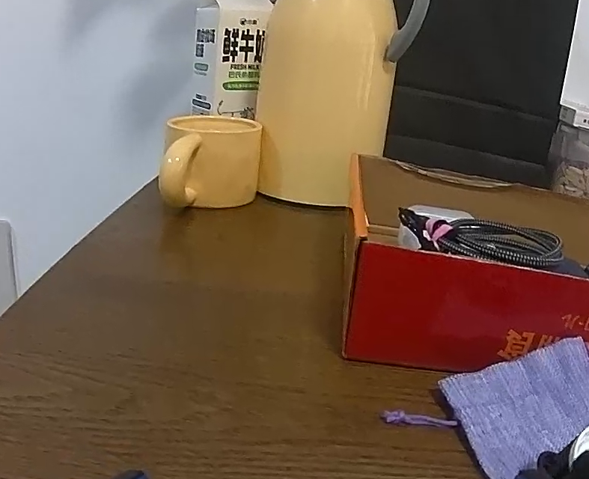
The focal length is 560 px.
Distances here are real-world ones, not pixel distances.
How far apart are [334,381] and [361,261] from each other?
0.07m

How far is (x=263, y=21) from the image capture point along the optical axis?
24.06 inches

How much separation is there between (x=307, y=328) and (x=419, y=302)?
0.265ft

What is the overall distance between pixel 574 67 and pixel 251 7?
1.556 feet

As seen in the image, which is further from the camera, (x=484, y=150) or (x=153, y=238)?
(x=484, y=150)

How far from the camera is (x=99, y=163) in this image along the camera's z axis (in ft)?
2.81

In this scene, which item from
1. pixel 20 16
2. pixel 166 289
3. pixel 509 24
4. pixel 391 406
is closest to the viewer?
pixel 391 406

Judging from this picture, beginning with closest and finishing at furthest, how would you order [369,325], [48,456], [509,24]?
[48,456] → [369,325] → [509,24]

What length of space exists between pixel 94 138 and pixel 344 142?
1.541ft

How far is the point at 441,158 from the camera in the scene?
2.251ft

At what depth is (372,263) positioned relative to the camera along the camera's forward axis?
0.924 feet

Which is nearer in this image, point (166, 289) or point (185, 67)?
point (166, 289)

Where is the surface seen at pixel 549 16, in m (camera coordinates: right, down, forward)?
(0.306, -0.291, 0.608)

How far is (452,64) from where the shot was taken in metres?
0.66

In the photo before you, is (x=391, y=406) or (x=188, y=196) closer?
(x=391, y=406)

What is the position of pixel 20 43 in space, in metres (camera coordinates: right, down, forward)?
(-0.444, -0.334, 0.798)

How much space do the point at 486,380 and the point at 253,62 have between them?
0.47 metres

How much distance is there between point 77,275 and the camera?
383 mm

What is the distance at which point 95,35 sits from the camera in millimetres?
787

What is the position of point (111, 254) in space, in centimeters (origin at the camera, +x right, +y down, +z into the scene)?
(-14.2, 0.9, 41.9)

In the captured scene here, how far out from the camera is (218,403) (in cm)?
26.1

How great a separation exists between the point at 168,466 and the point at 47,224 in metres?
0.79

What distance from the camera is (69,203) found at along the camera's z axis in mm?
884
